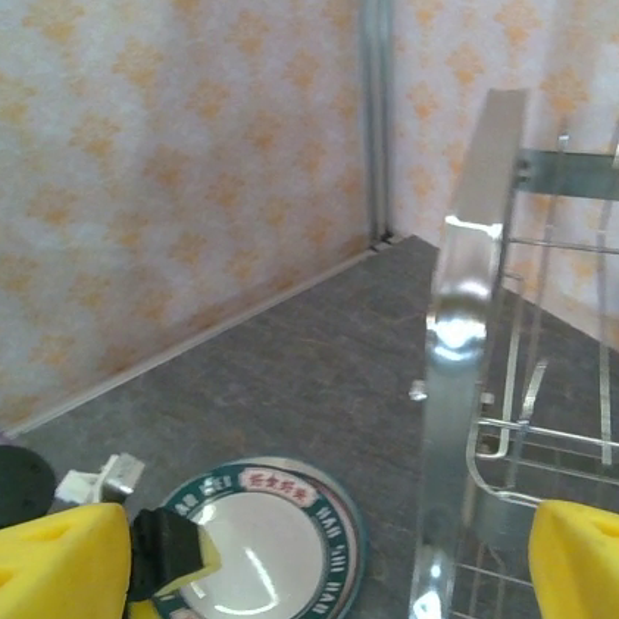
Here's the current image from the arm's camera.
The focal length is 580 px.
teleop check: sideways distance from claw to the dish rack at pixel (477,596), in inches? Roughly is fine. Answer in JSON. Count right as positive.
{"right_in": 5}
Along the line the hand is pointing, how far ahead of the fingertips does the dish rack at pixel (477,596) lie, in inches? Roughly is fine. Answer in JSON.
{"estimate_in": 10}
